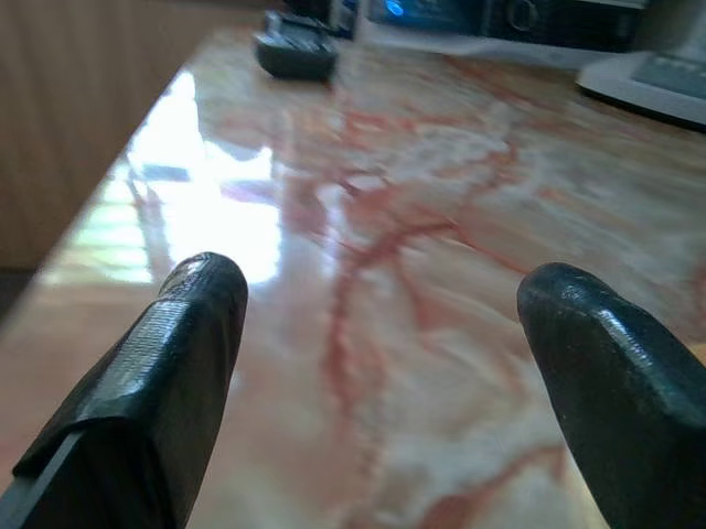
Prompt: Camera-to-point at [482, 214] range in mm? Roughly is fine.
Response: 312 mm

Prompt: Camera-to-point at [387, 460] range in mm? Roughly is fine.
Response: 157 mm

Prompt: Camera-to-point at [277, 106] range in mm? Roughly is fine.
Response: 424 mm

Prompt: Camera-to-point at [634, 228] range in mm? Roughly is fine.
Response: 329 mm

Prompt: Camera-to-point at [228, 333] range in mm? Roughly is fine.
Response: 88 mm

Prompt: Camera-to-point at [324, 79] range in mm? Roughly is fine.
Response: 512 mm

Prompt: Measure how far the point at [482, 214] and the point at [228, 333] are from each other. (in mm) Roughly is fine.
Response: 255 mm

